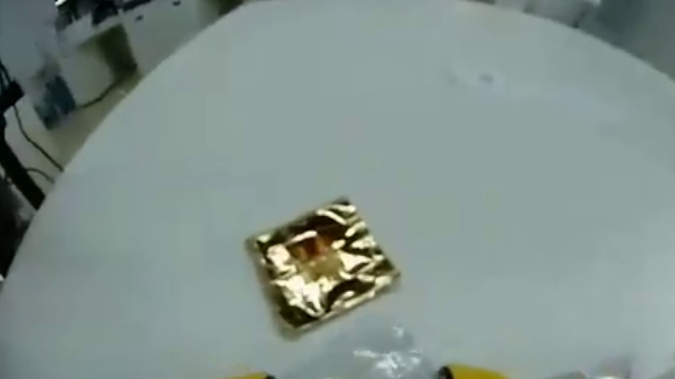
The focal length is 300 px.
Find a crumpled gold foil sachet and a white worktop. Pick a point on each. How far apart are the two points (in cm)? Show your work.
Crumpled gold foil sachet: pixel (321, 263), depth ≈ 15.5 cm
White worktop: pixel (462, 148), depth ≈ 20.9 cm
Offset in the image plane ≈ 12.5 cm
Depth offset = 20.9 − 15.5 = 5.4 cm
Straight-line distance = √(offset in the image plane² + depth offset²) = √(12.5² + 5.4²) = 13.6 cm
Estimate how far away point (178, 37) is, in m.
1.696
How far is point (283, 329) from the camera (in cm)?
13.6
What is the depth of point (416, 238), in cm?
16.4
